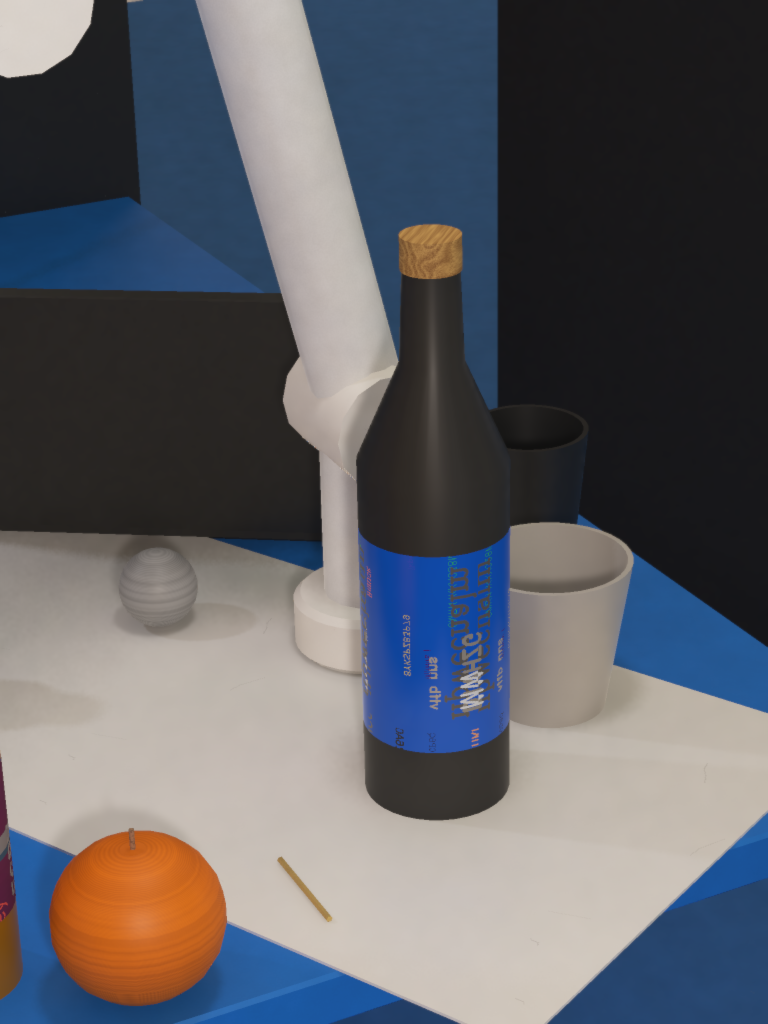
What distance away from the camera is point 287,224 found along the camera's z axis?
1204mm

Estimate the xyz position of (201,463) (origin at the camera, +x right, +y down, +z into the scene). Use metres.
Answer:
(-0.114, -0.030, 1.435)

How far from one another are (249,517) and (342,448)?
0.232m

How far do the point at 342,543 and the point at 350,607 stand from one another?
40mm

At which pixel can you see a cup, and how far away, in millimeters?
(564, 625), 1218 millimeters

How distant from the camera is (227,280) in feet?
6.375

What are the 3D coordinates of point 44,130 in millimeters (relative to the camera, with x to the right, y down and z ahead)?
(-311, -349, 2103)

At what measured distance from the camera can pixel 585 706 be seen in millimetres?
1255

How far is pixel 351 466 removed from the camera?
1.255 metres

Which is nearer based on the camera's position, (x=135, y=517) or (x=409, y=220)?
(x=135, y=517)

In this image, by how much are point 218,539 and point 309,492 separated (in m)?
0.078

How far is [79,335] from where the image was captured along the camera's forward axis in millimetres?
1363

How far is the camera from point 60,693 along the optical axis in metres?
1.302

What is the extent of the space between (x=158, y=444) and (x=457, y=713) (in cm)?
35.8

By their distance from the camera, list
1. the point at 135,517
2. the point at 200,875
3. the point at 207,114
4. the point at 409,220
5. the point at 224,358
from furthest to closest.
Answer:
1. the point at 207,114
2. the point at 409,220
3. the point at 135,517
4. the point at 224,358
5. the point at 200,875

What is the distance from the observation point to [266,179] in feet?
3.913

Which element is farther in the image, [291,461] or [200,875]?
[291,461]

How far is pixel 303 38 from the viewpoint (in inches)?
45.86
